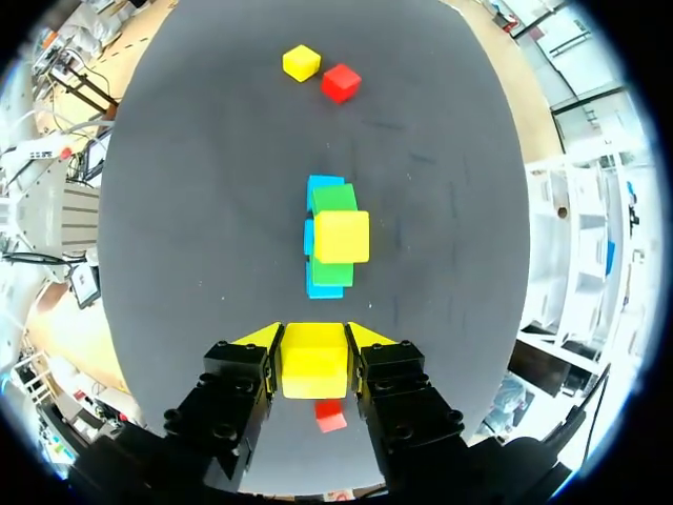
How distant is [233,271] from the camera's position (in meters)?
0.21

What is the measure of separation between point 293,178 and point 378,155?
93mm

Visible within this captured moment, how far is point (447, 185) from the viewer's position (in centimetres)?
23.2

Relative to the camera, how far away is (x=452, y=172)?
23.3cm

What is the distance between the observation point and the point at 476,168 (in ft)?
0.78

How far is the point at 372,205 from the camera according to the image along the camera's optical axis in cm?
22.1

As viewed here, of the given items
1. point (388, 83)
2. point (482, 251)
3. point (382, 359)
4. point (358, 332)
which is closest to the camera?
point (382, 359)

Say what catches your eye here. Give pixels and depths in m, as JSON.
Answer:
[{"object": "held yellow cube", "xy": [313, 363], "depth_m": 0.087}]

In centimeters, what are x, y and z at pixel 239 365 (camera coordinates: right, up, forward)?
(-2.8, -4.0, 6.3)

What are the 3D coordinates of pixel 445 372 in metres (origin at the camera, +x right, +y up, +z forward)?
(0.178, -0.185, 0.246)

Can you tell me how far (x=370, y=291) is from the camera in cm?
22.5

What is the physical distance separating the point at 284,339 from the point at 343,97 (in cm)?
23.3

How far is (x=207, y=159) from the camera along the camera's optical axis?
0.649 feet

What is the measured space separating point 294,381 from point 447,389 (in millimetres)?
309

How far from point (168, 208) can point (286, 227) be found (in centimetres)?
13.2

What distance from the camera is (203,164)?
197mm

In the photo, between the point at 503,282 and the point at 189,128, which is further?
the point at 503,282
